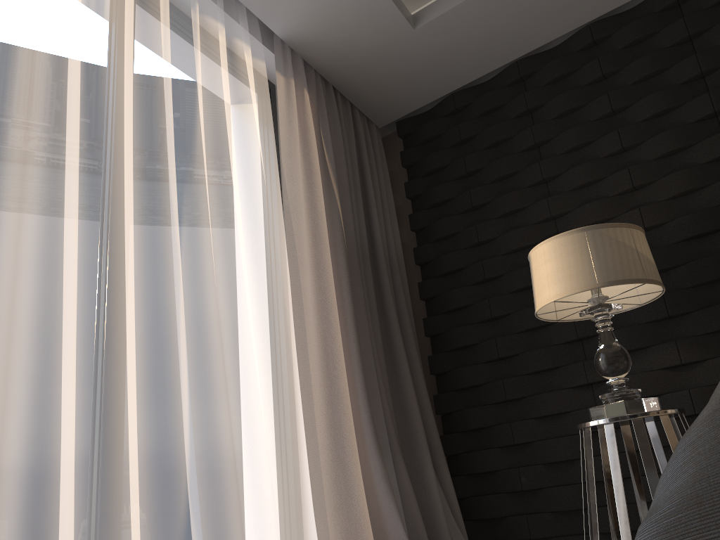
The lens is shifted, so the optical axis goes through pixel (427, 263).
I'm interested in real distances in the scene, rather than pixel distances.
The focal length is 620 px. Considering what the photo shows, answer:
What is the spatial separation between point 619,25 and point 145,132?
2.20m

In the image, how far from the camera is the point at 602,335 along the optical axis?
7.16ft

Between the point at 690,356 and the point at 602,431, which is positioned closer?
the point at 602,431

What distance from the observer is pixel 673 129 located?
270 centimetres

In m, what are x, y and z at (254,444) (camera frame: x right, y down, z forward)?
(-0.57, 0.60, 2.05)

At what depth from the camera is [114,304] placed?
1646 mm

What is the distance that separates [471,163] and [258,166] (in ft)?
4.01

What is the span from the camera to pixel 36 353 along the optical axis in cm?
145

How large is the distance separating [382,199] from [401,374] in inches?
40.9

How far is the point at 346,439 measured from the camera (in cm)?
239

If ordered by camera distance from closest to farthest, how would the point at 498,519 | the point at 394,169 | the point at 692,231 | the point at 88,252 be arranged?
the point at 88,252
the point at 692,231
the point at 498,519
the point at 394,169

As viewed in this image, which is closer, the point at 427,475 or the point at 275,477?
the point at 275,477

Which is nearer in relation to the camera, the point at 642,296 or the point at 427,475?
the point at 642,296

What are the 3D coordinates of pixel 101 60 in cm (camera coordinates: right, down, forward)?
(-98, -61, 185)

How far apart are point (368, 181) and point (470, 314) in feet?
2.90

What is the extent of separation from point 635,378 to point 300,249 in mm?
1488

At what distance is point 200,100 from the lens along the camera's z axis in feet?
7.28

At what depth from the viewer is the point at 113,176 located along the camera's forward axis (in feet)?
5.75

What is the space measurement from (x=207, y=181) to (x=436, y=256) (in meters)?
1.43

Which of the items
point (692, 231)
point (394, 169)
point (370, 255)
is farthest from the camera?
point (394, 169)

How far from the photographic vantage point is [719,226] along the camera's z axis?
252cm

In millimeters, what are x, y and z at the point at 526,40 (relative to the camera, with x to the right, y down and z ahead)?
(499, -1123, 3110)

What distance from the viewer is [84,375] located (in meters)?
1.59
